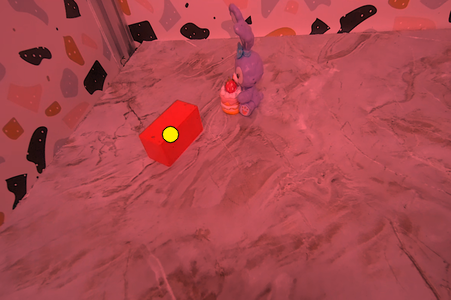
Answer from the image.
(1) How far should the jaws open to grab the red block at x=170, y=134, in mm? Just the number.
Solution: 38
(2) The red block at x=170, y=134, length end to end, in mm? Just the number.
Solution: 64
